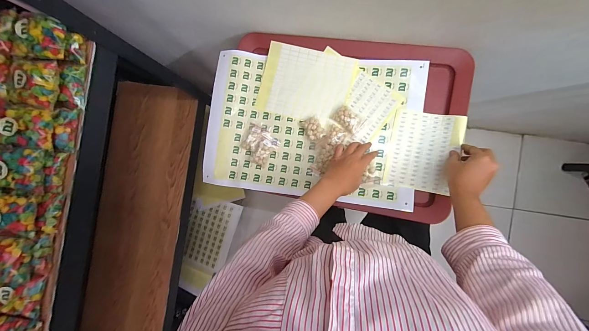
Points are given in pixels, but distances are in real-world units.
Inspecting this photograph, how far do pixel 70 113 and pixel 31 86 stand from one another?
6.1 cm

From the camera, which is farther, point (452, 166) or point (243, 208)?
point (243, 208)

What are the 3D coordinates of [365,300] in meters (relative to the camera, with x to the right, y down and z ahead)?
(0.063, 0.121, 0.227)

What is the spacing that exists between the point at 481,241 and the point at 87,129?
680mm

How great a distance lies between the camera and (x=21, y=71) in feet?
1.335

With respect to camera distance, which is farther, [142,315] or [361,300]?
[142,315]

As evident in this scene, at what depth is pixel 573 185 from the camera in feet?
3.565

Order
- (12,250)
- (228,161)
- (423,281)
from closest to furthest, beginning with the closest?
(423,281), (12,250), (228,161)

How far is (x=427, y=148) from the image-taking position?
1.784ft

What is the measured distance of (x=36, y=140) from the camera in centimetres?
41.5

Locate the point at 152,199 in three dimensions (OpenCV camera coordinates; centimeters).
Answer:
(-47.1, 11.5, 84.6)

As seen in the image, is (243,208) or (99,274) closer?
(99,274)

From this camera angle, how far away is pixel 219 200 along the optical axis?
3.916 feet

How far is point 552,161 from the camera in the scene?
1092 mm

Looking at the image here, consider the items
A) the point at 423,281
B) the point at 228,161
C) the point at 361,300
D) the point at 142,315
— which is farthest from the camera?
the point at 142,315

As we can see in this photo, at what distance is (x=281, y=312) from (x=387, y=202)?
0.391 meters

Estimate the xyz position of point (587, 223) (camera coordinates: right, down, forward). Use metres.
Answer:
(1.239, 0.246, 1.075)

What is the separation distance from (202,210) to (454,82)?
3.584ft

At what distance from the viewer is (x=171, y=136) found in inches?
33.45

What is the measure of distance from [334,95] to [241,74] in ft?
0.750

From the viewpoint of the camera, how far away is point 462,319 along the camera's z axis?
0.204 metres

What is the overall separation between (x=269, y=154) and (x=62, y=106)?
0.387 metres

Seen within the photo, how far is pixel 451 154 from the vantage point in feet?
1.722
